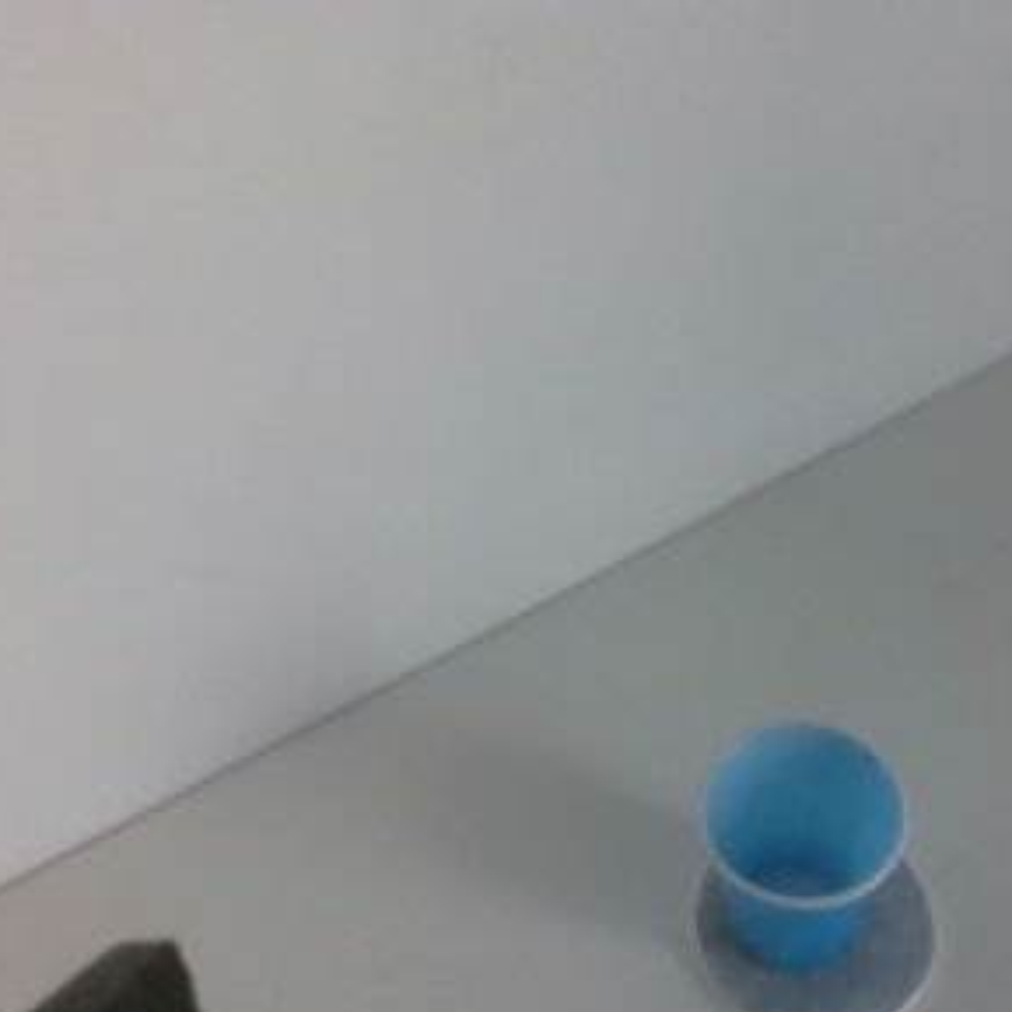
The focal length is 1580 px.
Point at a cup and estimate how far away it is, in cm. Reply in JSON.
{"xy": [803, 810], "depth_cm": 56.7}
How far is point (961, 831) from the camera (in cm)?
62.2
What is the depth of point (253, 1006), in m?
0.585
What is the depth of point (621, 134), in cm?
52.7
